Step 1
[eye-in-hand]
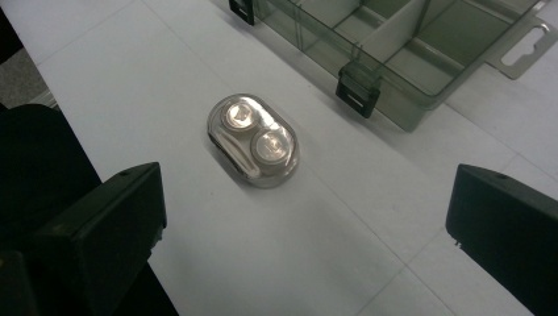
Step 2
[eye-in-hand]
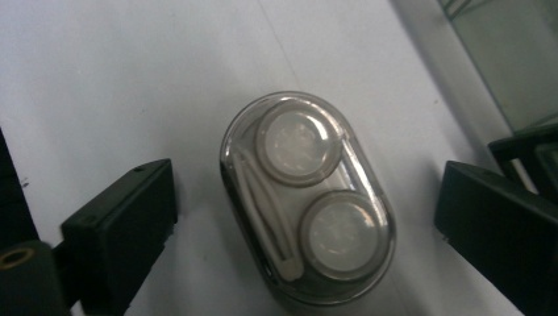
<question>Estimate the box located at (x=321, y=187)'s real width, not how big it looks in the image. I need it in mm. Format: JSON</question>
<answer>{"estimate_mm": 43}</answer>
